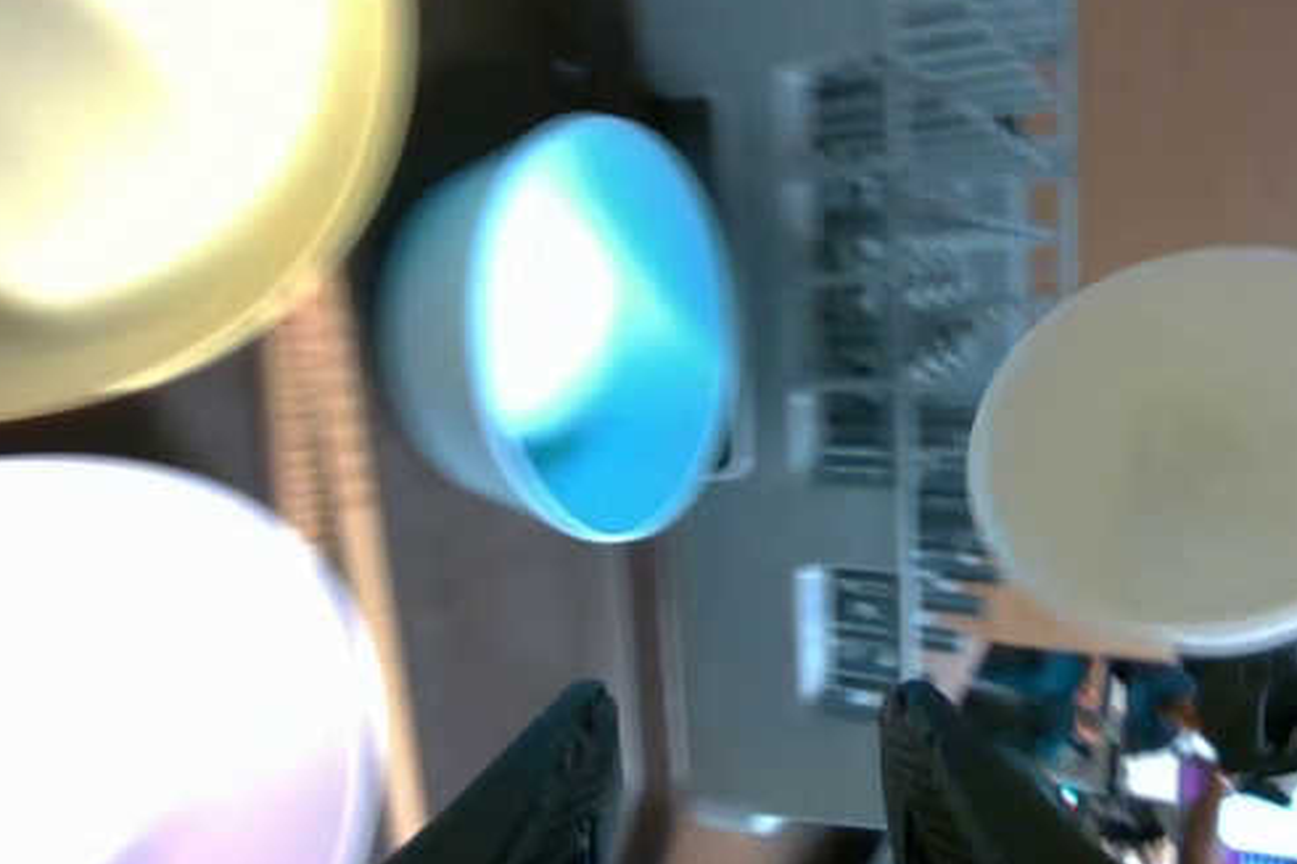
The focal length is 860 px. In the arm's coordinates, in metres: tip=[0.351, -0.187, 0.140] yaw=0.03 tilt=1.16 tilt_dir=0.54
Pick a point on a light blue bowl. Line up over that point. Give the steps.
Light blue bowl: at (561, 365)
Going straight down, the gripper lands at: (46, 597)
Error right in the image ≈ 0.145 m
Error up in the image ≈ 0.055 m
Image right, in the arm's axes = (cos(yaw), sin(yaw)) = (cos(0.03), sin(0.03)) = (1.000, 0.030)
Image up, in the arm's axes = (-sin(yaw), cos(yaw)) = (-0.030, 1.000)
Move = error right × image right + error up × image up = 0.145 × (1.000, 0.030) + 0.055 × (-0.030, 1.000) = (0.143, 0.059) m
New position = tip + move = (0.351, -0.187) + (0.143, 0.059) = (0.494, -0.128) m
Length of the move = √(0.143² + 0.059²) = 0.155 m
Lined up before the move (within 0.02 m)? 0.155 ≥ 0.02, so no
